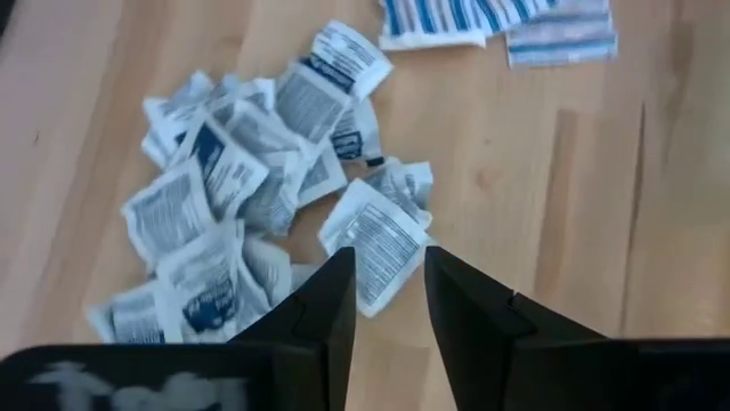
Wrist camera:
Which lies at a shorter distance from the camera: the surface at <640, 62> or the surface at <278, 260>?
The surface at <278, 260>

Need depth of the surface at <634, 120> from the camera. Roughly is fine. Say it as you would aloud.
Nineteen centimetres

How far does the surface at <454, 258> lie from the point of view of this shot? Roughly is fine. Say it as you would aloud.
Ten centimetres

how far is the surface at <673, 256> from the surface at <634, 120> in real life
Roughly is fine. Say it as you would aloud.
Seven centimetres

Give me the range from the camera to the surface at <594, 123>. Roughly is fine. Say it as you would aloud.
Nineteen centimetres

